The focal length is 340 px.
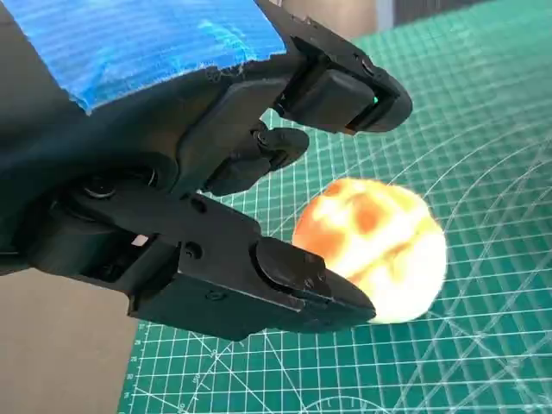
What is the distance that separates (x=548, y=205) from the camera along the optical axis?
18.2 centimetres

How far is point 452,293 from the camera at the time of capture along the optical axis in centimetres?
17.4

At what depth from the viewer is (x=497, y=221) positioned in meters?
0.186

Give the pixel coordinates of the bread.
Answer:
(373,246)

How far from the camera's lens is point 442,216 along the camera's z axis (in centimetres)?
19.8

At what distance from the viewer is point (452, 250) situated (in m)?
0.185

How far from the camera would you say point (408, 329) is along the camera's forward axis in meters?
0.171

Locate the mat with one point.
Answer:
(483, 129)

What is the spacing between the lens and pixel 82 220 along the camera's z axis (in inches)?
2.33

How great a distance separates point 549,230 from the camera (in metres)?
0.175
